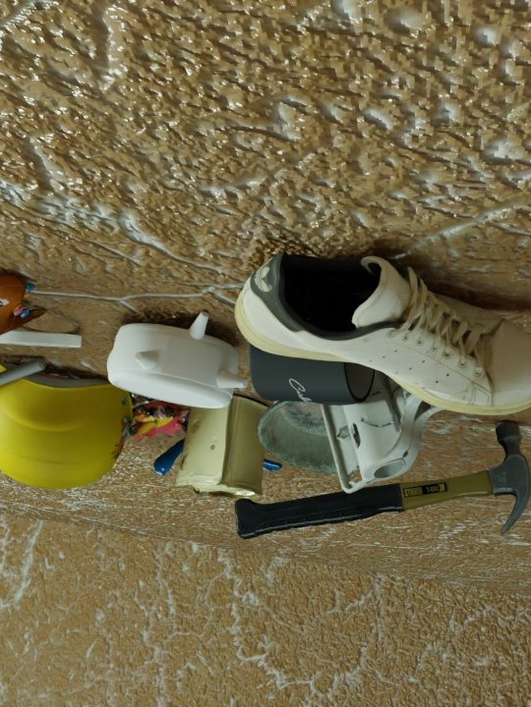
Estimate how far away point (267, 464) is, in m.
1.269
